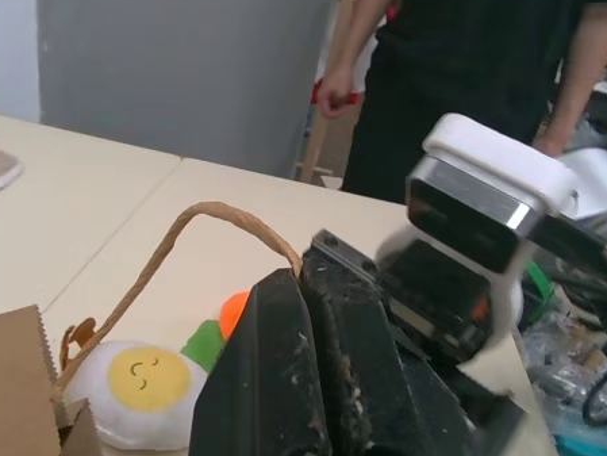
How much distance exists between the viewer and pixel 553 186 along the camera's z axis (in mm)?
157

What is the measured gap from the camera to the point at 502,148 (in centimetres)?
16.3

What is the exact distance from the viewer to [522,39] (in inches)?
36.73

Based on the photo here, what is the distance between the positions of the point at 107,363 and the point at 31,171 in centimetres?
34.4

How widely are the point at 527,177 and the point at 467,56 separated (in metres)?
0.845

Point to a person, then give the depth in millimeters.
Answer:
(508, 23), 922 millimeters

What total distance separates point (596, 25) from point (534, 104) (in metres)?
0.183

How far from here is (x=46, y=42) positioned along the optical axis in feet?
2.897

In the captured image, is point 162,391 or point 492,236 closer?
point 492,236

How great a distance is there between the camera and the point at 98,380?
288 millimetres

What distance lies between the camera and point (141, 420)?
0.925 ft

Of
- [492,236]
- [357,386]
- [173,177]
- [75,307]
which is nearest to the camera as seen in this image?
[357,386]

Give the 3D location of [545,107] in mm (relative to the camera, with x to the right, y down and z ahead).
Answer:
(443, -221, 1016)

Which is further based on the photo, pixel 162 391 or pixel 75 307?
pixel 75 307

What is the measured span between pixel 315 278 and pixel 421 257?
11.4 centimetres

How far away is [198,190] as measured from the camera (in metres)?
0.600

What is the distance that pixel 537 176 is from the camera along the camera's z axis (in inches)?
6.20

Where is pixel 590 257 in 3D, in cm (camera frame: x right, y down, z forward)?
(9.6, 1.0, 18.5)
